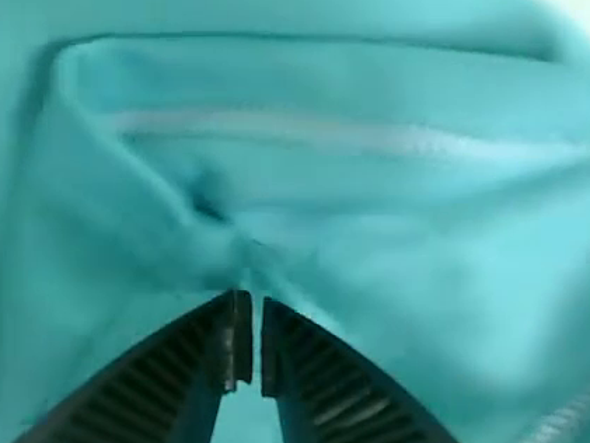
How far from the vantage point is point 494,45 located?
129mm

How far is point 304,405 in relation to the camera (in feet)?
0.318

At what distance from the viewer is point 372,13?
12.5 cm

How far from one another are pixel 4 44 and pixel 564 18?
114 millimetres

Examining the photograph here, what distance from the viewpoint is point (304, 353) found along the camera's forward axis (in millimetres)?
110

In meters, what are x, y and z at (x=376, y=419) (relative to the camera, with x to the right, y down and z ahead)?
(0.012, 0.029, 0.093)

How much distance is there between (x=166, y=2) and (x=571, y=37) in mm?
83

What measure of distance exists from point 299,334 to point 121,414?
0.116ft

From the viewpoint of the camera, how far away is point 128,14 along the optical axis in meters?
0.126

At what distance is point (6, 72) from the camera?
0.424 feet

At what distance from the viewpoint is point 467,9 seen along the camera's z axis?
0.415 feet

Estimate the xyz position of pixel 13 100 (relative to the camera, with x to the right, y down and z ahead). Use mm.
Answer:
(-59, -25, 131)

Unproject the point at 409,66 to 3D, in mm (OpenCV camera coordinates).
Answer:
(22, -30, 123)

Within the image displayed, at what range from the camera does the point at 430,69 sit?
0.122 m

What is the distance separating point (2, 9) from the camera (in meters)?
0.127

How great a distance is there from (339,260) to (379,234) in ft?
0.033

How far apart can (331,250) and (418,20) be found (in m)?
0.050
